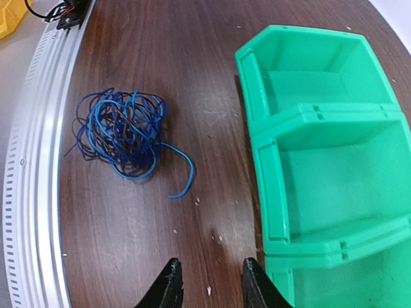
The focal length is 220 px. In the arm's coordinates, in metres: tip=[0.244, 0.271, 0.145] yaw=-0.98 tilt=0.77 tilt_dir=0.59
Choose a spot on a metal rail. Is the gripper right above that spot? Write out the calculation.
Metal rail: pixel (35, 161)
Where the gripper would land: (212, 247)
Offset right in the picture ≈ -0.260 m
Offset up in the picture ≈ 0.099 m
Picture right, in the arm's axes = (cos(yaw), sin(yaw)) = (cos(-0.98), sin(-0.98)) = (0.557, -0.830)
Picture up, in the arm's axes = (-sin(yaw), cos(yaw)) = (0.830, 0.557)
Move = offset right · picture right + offset up · picture up = -0.260 · (0.557, -0.830) + 0.099 · (0.830, 0.557) = (-0.063, 0.271) m
Goal = tip + move = (0.244, 0.271) + (-0.063, 0.271) = (0.181, 0.542) m
Length of the move = √((-0.063)² + 0.271²) = 0.278 m
Lined up (within 0.02 m)? 0.278 ≥ 0.02, so no
